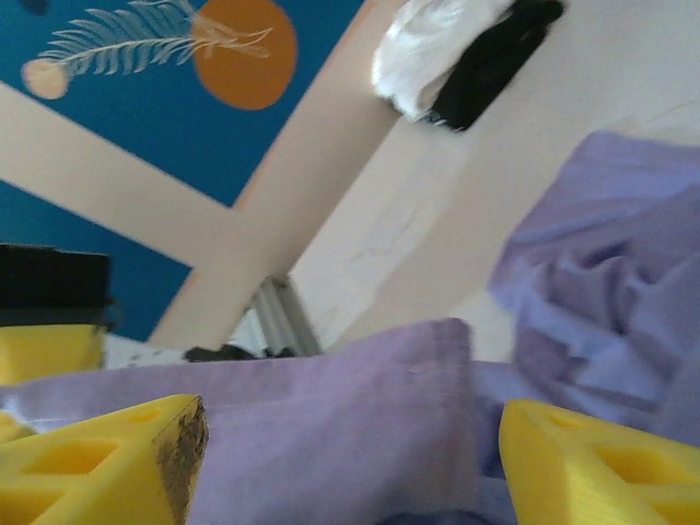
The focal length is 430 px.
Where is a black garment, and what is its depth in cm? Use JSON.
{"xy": [494, 57], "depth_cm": 50.4}
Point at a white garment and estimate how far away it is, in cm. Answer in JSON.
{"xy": [419, 51], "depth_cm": 59.2}
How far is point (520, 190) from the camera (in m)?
0.42
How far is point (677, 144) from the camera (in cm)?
32.0
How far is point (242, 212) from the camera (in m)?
0.74
